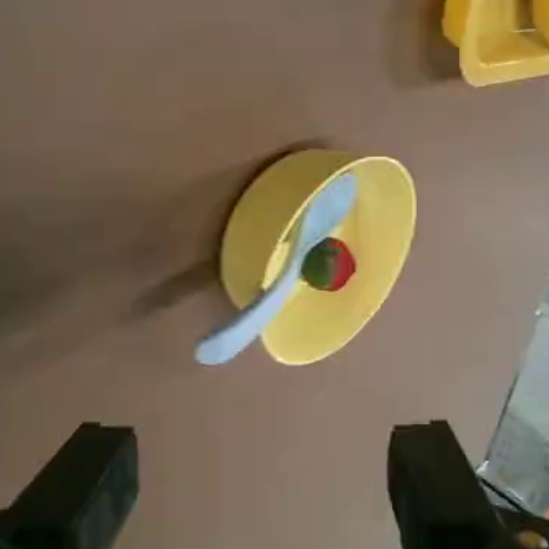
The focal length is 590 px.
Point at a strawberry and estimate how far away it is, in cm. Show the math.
Location: (329, 263)
Edge pixels: (310, 284), (348, 247)
Apparent span = √((348 − 310)² + (284 − 247)²) = 53 px
Real span ≈ 3.1 cm
Distance from the camera = focal length × real span / apparent span = 590 × 3.1 / 53 = 34.5 cm
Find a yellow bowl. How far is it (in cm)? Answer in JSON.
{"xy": [320, 321], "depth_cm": 34.5}
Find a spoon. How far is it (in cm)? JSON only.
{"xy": [333, 203], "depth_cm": 32.6}
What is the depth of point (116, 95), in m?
0.223
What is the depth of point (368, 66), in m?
0.324
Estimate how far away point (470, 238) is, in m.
0.533
